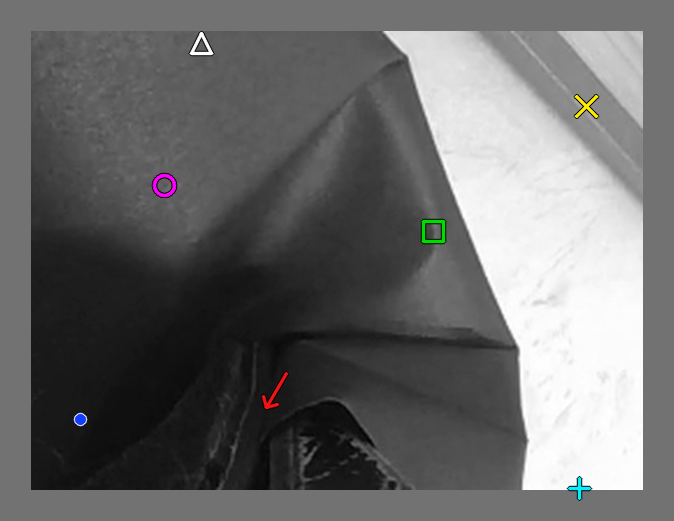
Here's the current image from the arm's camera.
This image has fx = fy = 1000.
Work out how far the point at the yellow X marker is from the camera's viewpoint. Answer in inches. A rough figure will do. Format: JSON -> {"result_in": 17}
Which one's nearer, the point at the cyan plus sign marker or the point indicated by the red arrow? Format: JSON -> {"result": "point indicated by the red arrow"}
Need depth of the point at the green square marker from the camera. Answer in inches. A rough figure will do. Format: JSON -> {"result_in": 6}
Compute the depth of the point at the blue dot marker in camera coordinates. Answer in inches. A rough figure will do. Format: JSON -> {"result_in": 6}
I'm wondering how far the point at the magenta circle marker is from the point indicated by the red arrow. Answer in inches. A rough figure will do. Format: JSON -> {"result_in": 2}
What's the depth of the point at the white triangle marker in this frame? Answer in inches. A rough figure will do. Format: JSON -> {"result_in": 6}
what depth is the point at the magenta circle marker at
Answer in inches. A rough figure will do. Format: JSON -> {"result_in": 6}
